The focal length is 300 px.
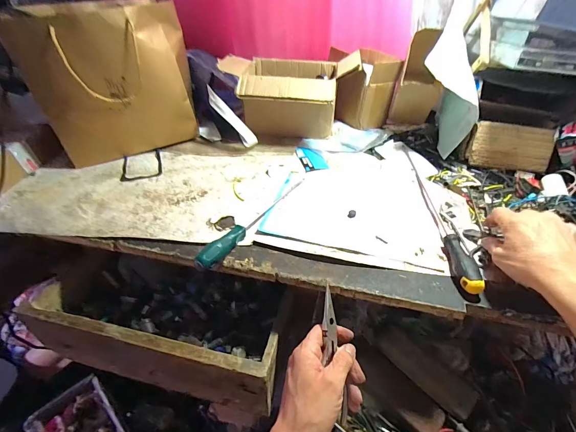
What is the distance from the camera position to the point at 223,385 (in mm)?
481

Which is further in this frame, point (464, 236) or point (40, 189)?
point (40, 189)

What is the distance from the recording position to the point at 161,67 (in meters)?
0.600

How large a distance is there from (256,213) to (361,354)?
11.35 inches

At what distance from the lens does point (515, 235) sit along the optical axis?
0.361 meters

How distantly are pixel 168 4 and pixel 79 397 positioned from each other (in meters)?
1.029

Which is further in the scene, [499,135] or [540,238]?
[499,135]

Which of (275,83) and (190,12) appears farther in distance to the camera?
(190,12)

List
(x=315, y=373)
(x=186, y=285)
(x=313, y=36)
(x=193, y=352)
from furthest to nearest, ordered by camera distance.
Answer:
(x=313, y=36)
(x=186, y=285)
(x=193, y=352)
(x=315, y=373)

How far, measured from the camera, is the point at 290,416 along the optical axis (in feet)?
1.021

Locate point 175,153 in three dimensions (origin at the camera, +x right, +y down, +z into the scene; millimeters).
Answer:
(-257, -141, 690)

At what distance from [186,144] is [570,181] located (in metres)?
0.770

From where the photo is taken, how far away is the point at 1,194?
1.759 feet

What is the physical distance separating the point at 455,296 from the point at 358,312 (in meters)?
0.169

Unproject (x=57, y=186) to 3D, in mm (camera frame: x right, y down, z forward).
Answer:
(-444, -57, 585)

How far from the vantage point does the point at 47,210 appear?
52.4 centimetres

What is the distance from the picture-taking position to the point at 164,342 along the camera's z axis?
0.407m

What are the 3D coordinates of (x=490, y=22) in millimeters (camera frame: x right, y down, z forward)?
(403, -385, 604)

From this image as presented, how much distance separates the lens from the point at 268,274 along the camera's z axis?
424 mm

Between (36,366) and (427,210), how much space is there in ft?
3.854

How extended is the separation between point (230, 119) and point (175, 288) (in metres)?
0.374

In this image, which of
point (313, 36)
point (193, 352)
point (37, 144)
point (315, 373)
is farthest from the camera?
point (313, 36)

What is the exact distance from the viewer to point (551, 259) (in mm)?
323
